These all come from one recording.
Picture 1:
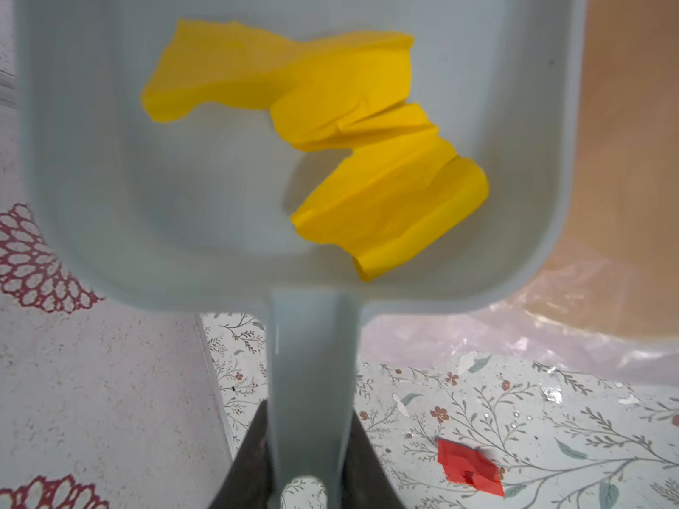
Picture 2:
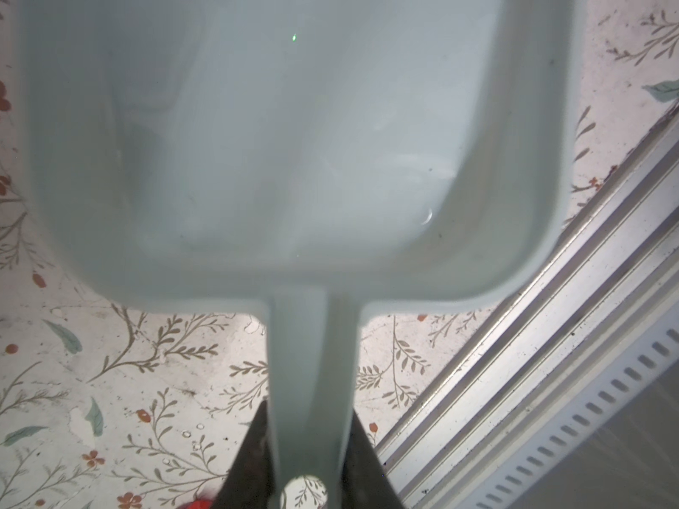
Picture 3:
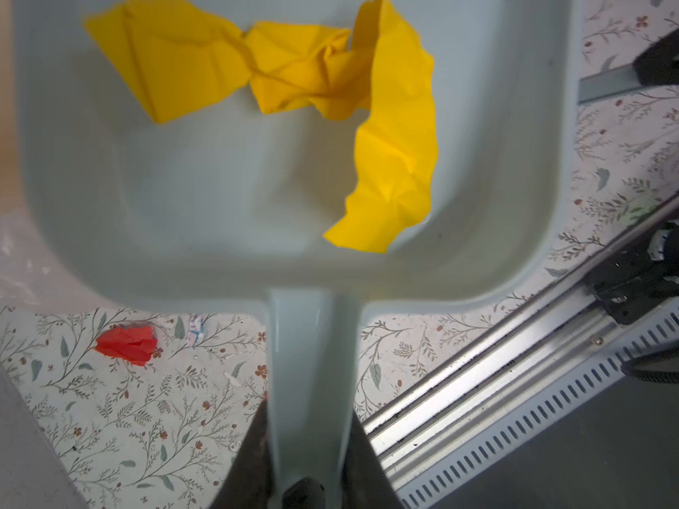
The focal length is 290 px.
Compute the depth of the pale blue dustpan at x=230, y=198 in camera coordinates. 8.9 cm.
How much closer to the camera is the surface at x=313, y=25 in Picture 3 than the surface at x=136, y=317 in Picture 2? 6.6 cm.
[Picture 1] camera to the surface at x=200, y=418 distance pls 51.6 cm.
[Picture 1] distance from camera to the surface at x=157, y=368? 47.2 cm.
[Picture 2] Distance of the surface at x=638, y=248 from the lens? 19.0 cm.
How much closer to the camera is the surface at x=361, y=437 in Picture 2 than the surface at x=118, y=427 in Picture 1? 30.9 cm.
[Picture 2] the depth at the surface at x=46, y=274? 13.7 cm.
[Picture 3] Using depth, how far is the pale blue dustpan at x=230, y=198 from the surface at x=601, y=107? 49.5 cm.
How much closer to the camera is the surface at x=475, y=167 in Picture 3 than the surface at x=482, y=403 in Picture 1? 26.4 cm.
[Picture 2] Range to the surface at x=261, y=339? 16.9 cm.
